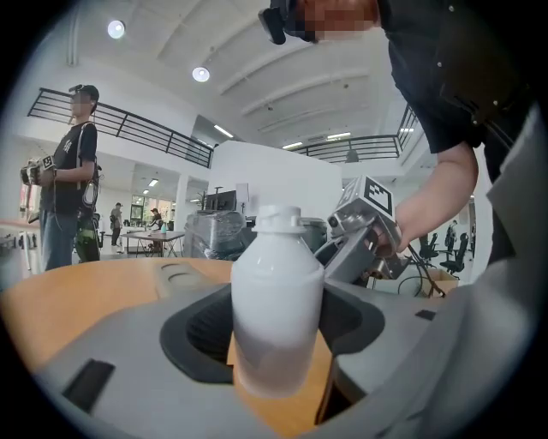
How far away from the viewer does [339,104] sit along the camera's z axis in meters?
5.380

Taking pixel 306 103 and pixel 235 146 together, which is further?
pixel 306 103

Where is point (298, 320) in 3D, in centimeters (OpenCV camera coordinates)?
(2.1, 8.6, 9.0)

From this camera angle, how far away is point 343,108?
5.575m

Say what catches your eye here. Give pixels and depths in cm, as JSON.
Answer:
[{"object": "white plastic bottle", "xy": [276, 300], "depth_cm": 8.9}]

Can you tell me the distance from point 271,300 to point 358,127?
1053.7cm

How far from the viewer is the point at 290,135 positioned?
8.550 metres

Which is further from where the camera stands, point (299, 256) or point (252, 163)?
point (252, 163)

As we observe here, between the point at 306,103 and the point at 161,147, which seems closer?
the point at 161,147

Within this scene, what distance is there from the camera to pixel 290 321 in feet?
0.291

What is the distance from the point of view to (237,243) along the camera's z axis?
1.734 m

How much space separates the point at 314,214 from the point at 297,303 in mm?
3117

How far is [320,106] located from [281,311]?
9.025 m

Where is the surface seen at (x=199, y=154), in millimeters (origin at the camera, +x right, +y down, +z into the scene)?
(-3415, -2894, 5185)

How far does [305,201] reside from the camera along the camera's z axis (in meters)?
3.189

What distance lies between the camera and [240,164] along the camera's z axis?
14.641ft

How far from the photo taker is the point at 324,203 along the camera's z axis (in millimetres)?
2952

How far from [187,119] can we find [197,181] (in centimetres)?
300.2
